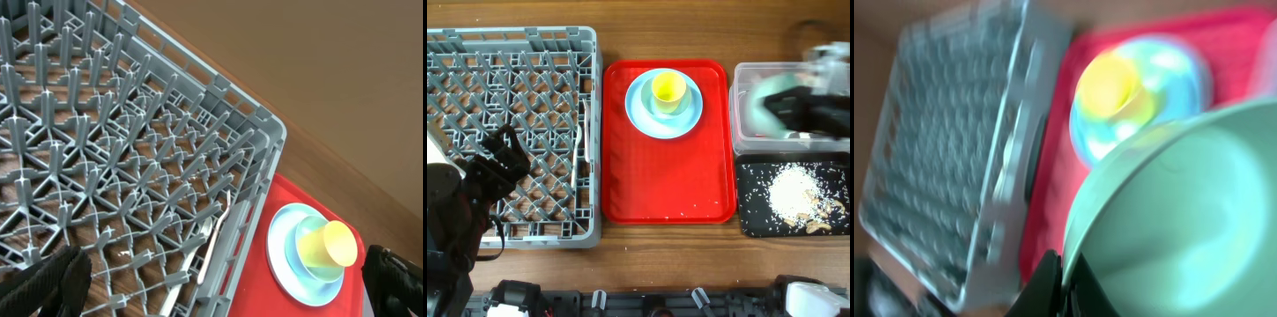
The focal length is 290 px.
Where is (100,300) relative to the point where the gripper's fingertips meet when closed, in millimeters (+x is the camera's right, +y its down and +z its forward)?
(-140, 139, 258)

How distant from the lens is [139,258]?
367mm

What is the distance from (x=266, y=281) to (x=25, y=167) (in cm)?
40.0

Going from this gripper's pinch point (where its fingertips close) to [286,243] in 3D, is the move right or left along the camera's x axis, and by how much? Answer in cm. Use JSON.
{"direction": "right", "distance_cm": 13.0}

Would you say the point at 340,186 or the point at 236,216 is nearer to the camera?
the point at 236,216

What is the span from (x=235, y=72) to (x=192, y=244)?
1.414 ft

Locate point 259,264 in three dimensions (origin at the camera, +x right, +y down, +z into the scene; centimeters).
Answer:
(8.2, 18.1, 48.2)

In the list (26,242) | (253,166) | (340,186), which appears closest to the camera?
(26,242)

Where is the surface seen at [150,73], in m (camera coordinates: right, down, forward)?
(-0.114, -0.160, 0.546)

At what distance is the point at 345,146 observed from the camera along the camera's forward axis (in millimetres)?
698

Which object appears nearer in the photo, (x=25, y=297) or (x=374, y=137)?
(x=25, y=297)

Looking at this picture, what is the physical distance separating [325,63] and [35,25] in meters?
0.520

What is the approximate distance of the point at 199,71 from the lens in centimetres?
50.8

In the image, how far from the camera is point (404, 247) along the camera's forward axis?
2.225ft

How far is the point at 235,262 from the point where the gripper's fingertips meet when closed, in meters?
0.291

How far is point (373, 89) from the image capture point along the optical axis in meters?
0.573

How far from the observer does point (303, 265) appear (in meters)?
0.476

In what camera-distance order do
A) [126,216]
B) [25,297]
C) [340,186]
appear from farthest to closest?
[340,186], [126,216], [25,297]

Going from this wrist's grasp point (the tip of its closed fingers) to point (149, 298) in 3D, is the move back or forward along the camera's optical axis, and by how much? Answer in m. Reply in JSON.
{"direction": "forward", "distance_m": 0.286}

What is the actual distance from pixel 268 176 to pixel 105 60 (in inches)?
13.61

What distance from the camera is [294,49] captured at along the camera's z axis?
586mm

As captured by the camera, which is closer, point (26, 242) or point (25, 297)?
point (25, 297)

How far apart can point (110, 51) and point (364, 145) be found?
59.6 centimetres

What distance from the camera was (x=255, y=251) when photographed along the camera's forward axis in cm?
48.9

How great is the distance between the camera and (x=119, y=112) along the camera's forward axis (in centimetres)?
48.5

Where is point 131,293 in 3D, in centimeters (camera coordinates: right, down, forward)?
(-10.1, 17.3, 36.9)

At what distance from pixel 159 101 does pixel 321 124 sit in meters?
0.405
